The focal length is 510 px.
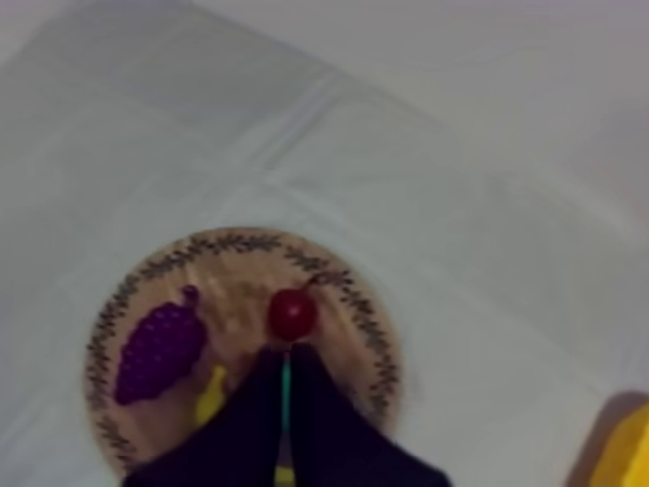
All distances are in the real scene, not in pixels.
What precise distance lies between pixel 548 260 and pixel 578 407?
6.30 inches

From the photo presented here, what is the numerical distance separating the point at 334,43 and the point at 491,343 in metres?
0.417

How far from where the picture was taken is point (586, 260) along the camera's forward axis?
19.94 inches

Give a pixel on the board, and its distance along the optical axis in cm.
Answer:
(245, 264), 50.6 cm

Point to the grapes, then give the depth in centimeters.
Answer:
(161,354), 42.3 centimeters

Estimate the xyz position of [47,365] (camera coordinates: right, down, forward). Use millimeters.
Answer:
(-287, 128, 455)

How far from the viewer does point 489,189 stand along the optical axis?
1.781 ft

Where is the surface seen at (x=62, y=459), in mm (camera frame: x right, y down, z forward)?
(-253, 211, 411)

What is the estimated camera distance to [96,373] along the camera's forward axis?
44.6 cm

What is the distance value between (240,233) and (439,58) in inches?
12.30

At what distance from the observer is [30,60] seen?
0.663m

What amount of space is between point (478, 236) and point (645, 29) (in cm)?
28.4

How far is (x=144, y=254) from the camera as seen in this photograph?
0.519 meters

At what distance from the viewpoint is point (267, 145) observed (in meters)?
0.571

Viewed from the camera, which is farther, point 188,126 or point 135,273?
point 188,126

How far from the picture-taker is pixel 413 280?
0.496m

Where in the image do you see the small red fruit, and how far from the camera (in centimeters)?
(292, 312), 44.7 centimeters

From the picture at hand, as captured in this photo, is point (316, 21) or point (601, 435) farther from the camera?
point (316, 21)

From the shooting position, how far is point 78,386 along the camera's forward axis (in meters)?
0.447

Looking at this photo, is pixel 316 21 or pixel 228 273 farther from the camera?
pixel 316 21
